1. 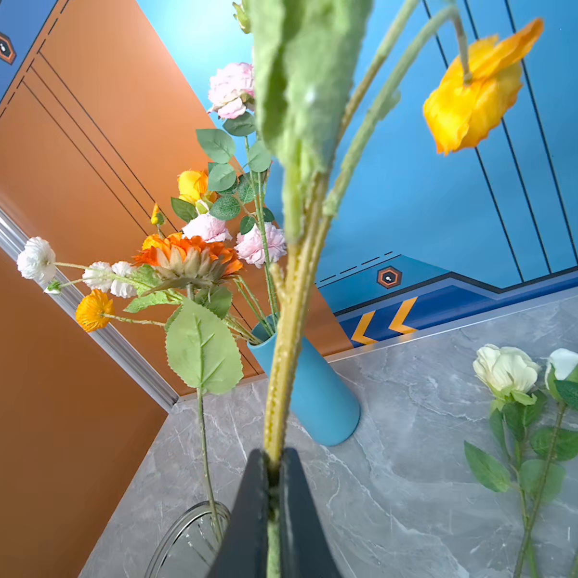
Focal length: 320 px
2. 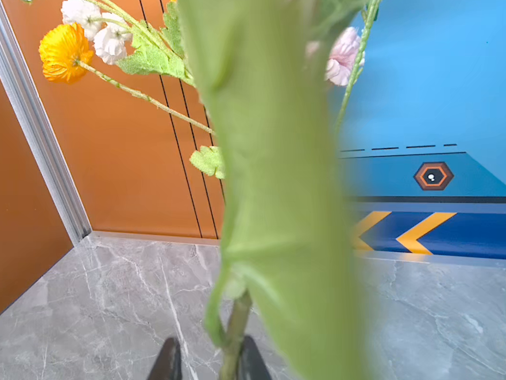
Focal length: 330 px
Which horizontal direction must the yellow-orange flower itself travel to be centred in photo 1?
Right.
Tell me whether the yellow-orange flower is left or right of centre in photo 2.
Left.
